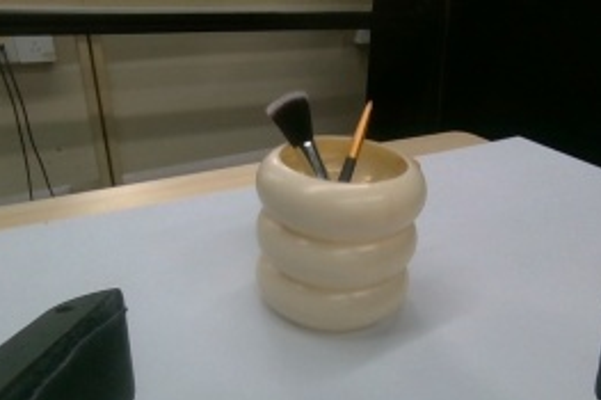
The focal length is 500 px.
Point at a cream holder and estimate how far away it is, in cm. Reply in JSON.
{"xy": [334, 227], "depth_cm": 26.9}
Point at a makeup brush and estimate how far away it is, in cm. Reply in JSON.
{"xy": [286, 108], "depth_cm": 29.7}
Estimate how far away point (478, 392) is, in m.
0.279
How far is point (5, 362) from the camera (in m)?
0.065
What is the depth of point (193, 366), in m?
0.281
